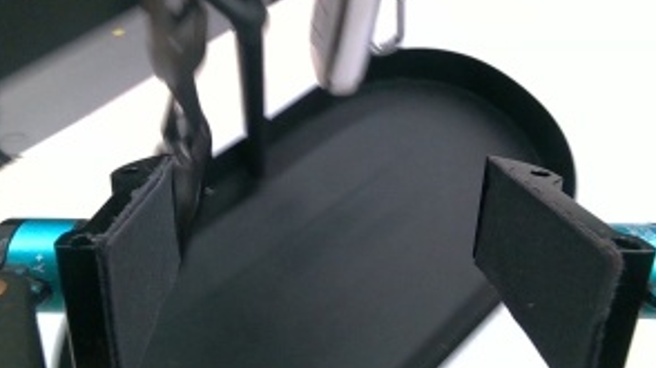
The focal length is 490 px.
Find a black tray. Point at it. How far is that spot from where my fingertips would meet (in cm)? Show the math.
Where the fingertips would meet: at (322, 197), depth ≈ 11.4 cm
Black tray: at (331, 295), depth ≈ 25.8 cm
Forward = object depth - fingertip depth = 25.8 - 11.4 = 14.4 cm
Right of the fingertips ≈ 1.7 cm
Down from the fingertips ≈ 6.2 cm
Distance = √(forward² + right² + down²) = √(14.4² + 1.7² + 6.2²) = 15.8 cm
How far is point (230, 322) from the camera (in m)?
0.25
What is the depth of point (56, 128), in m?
1.09
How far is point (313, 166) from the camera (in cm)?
29.6
